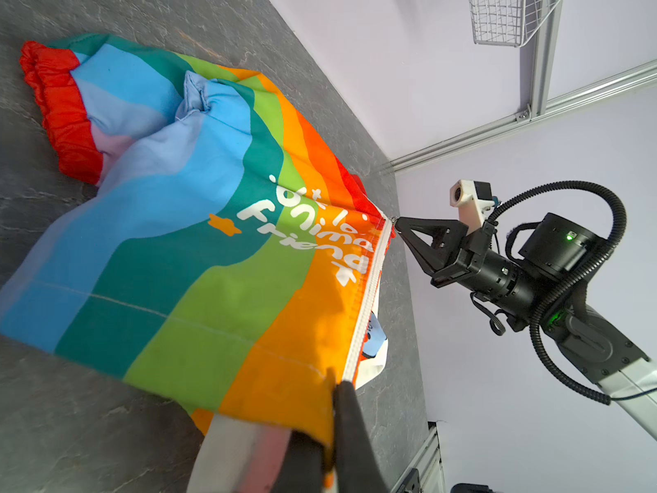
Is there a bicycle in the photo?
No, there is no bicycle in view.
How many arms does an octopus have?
An octopus has eight arms.
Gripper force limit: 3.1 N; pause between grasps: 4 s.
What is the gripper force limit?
3.1 N
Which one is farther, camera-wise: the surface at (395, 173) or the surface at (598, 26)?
The surface at (395, 173) is more distant.
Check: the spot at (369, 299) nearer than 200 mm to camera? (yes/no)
yes
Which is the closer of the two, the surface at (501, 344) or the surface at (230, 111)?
The surface at (230, 111) is in front.
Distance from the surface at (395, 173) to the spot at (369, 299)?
That's roughly 864 mm.
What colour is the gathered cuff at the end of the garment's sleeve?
The gathered cuff is red.
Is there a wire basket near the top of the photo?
Yes, a wire basket is near the top edge.
